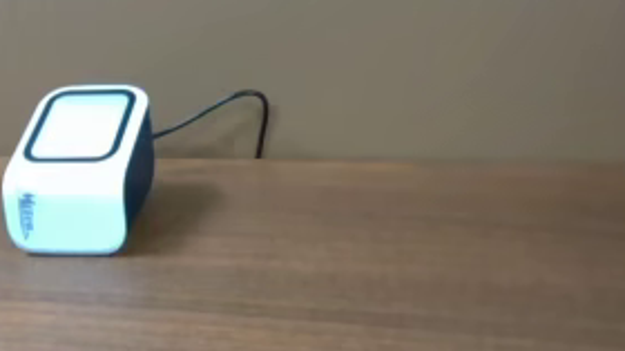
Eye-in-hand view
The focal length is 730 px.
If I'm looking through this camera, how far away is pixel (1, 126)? 66.4 centimeters
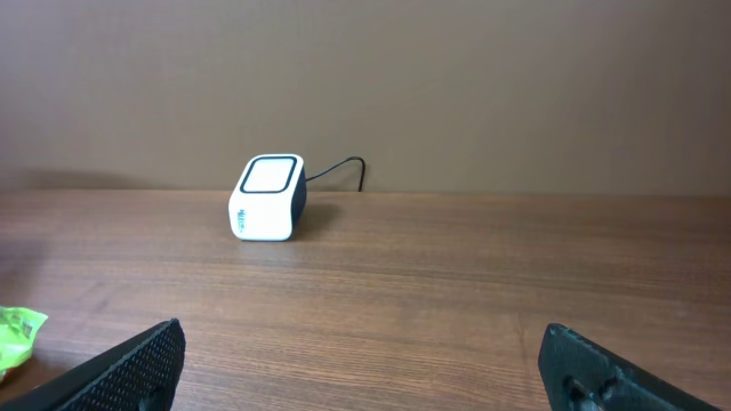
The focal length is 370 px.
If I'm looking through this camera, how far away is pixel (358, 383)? 29.7 centimeters
